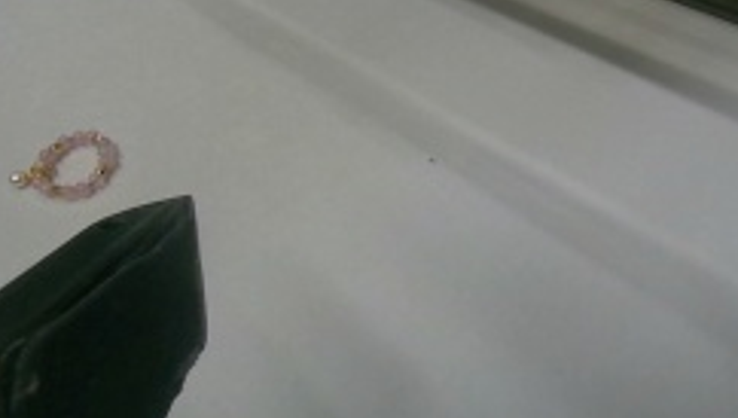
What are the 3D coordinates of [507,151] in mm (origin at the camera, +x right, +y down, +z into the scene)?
(41, -17, 192)

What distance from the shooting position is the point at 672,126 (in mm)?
187

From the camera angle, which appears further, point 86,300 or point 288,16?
point 288,16

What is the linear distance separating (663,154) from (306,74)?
0.121 metres

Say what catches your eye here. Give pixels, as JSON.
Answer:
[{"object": "bracelet", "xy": [71, 163]}]

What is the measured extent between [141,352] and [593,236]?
12.3 centimetres

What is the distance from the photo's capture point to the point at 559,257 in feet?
0.540

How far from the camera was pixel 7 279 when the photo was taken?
0.640 ft

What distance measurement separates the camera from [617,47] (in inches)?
8.44

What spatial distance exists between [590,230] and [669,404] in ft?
0.161

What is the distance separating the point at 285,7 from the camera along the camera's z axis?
26.3 cm

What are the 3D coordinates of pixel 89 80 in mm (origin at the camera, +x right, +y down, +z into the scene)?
(-99, -47, 252)

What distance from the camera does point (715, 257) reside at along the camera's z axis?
0.511 feet

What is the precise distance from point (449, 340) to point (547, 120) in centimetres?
7.9

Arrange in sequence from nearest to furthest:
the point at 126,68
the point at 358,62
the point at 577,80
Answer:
the point at 577,80 < the point at 358,62 < the point at 126,68

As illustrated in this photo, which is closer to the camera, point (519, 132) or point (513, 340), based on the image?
point (513, 340)

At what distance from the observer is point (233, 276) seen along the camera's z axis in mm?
181

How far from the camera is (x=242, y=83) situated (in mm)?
235
